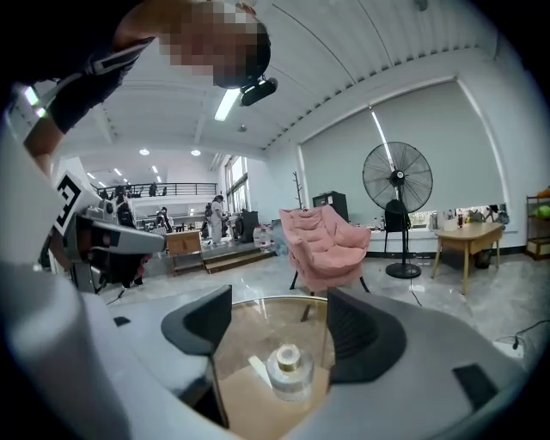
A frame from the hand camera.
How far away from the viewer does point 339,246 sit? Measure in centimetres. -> It's roughly 113.9cm from the lens.
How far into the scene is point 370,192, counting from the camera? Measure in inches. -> Looks like 51.8in.
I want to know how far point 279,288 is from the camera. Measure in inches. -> It's 54.8in away.
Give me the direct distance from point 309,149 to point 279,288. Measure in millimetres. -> Looks like 2944mm.
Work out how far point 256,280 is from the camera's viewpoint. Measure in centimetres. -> Point 256,280 sits about 169.0cm away.
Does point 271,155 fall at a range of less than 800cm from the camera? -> Yes
